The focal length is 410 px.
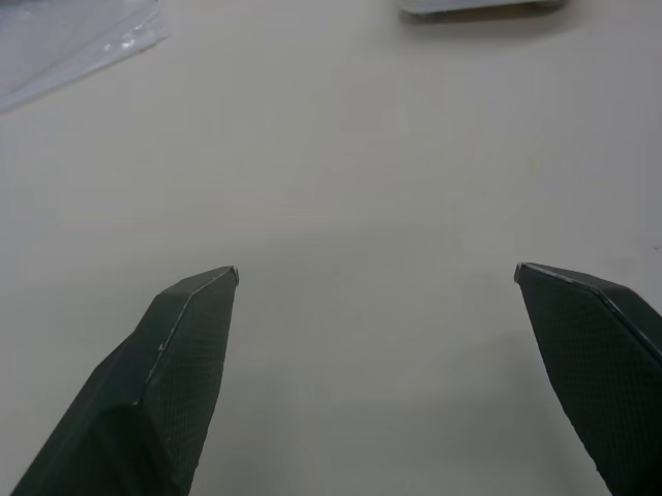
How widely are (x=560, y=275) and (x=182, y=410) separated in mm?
77

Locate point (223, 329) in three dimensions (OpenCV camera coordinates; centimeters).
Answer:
(-2.4, 1.8, 9.1)

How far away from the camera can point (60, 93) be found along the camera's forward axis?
252 mm

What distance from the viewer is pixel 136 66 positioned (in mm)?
250

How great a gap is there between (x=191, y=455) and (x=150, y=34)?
0.278 meters

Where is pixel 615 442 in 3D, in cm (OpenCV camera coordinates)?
(4.8, 3.2, 6.7)

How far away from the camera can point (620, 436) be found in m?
0.066

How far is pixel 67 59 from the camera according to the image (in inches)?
10.52

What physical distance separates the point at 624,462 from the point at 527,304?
38 millimetres

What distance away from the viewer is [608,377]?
68 millimetres

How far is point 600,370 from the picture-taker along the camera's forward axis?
7.1 cm

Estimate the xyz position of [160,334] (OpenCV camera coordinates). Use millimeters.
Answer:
(-27, 14, 65)

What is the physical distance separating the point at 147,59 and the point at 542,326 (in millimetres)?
266

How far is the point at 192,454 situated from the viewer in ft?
0.230

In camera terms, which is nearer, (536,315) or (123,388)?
(123,388)

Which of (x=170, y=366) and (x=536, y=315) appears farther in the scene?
(x=536, y=315)

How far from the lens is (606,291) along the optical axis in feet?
0.235

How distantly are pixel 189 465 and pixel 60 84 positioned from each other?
0.276 m

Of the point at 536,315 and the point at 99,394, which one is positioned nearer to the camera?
the point at 99,394

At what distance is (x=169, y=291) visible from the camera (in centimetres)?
7.5
